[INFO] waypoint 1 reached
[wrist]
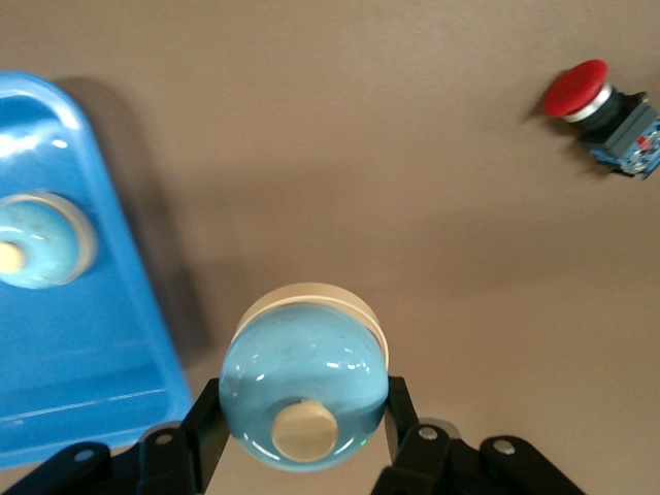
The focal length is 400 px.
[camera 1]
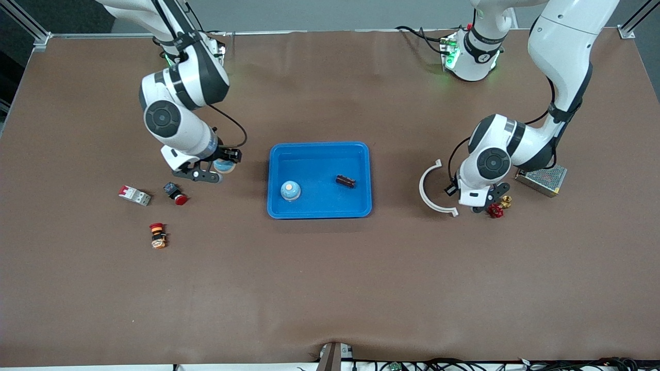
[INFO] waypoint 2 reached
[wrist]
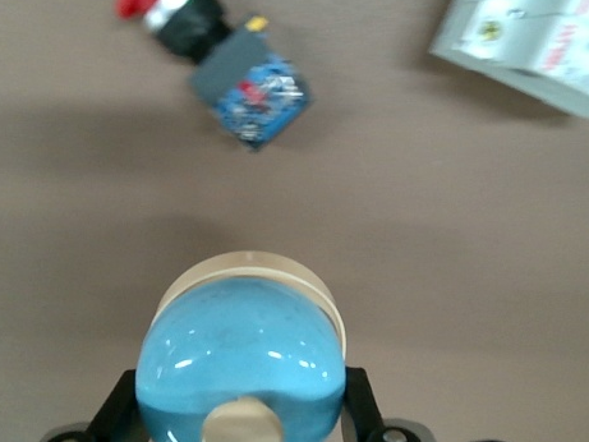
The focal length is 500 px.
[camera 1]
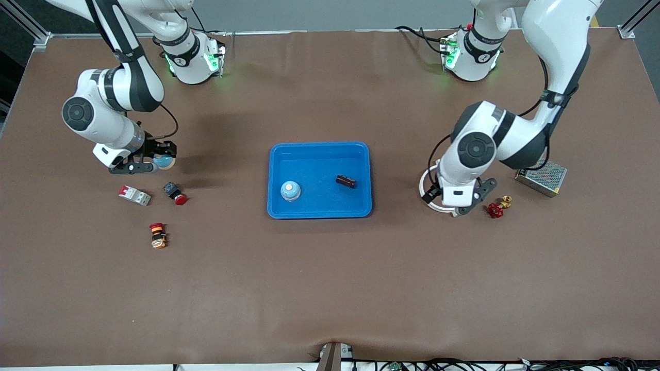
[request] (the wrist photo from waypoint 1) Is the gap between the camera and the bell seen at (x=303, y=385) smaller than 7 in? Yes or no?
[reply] yes
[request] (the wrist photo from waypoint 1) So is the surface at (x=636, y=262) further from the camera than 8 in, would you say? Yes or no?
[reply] yes
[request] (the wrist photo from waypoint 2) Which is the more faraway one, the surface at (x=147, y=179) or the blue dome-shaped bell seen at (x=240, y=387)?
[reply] the surface at (x=147, y=179)
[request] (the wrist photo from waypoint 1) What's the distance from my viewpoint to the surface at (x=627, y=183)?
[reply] approximately 11 in
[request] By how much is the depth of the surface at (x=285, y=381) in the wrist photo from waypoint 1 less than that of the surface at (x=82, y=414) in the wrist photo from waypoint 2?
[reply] 6 in
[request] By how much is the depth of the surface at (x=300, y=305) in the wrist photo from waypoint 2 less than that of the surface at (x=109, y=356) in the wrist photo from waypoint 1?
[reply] 7 in
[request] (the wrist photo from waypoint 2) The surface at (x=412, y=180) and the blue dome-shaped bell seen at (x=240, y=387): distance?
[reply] approximately 5 in
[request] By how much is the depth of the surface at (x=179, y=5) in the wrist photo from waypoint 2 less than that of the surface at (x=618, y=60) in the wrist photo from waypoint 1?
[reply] 3 in
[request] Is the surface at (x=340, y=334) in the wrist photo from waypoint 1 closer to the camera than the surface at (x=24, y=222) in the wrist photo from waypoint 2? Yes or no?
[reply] yes
